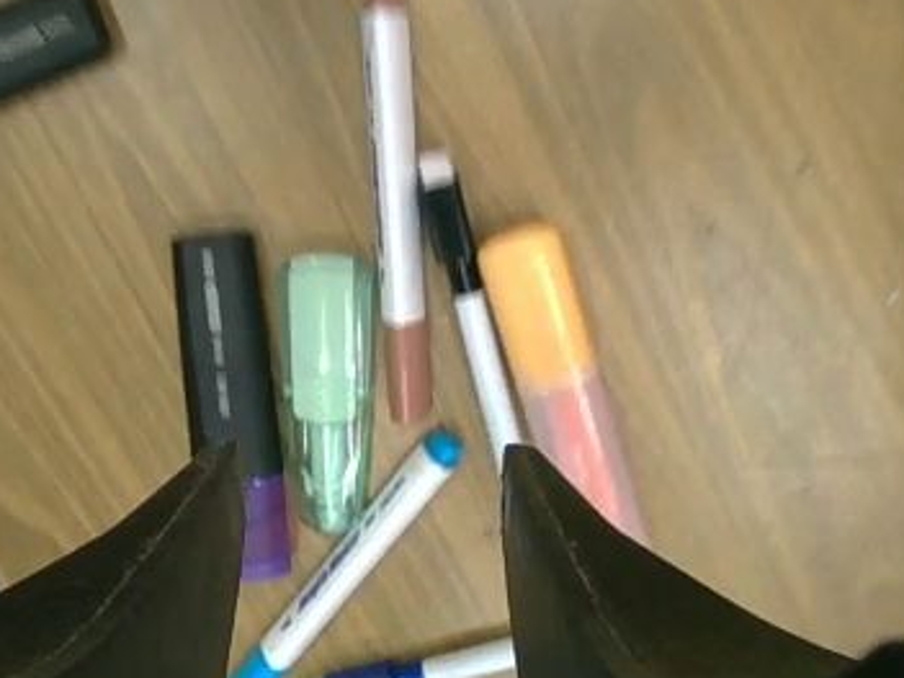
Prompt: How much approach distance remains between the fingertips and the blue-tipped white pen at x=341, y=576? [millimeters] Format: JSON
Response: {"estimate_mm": 63}

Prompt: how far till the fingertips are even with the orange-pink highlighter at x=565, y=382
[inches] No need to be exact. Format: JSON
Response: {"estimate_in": 4}

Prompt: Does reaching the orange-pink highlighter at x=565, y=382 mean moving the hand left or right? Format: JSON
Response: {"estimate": "right"}

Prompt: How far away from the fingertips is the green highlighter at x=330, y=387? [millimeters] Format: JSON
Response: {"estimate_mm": 145}

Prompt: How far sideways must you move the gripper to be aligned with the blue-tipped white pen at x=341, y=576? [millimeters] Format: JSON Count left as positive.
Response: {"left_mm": 15}

